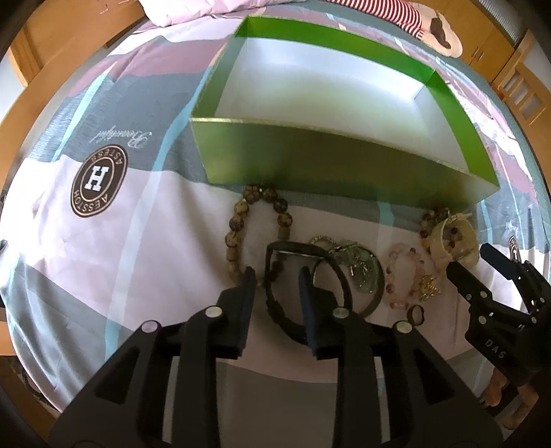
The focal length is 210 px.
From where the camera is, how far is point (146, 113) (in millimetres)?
186

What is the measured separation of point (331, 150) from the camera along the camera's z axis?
0.379ft

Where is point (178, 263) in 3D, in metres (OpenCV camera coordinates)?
(-0.070, 0.032, 0.141)

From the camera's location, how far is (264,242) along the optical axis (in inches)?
6.04

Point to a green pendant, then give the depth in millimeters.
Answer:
[362,268], 154 millimeters

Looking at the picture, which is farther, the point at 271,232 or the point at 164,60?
the point at 164,60

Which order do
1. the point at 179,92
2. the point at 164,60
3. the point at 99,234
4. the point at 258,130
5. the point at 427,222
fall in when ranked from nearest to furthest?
the point at 258,130
the point at 99,234
the point at 427,222
the point at 179,92
the point at 164,60

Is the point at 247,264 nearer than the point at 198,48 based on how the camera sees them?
Yes

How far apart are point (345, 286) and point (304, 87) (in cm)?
22.0

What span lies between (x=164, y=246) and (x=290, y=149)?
0.114m

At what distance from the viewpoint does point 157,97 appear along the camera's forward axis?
0.641 ft

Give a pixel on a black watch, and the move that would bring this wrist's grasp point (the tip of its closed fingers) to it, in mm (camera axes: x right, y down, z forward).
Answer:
[275,303], offset (1, 23, 6)

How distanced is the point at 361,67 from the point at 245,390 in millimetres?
377

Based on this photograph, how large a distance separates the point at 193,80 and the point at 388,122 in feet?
0.812

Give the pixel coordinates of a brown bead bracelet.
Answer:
[237, 224]

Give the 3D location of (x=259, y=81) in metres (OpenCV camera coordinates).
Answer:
(-0.019, -0.163, 0.214)

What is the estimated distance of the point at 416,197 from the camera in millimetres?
160

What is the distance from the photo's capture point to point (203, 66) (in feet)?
0.724

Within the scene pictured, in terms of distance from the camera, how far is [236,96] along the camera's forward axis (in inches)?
7.86

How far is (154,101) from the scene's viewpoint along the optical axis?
0.631ft

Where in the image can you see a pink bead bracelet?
(403, 275)

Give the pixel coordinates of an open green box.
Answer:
(309,162)
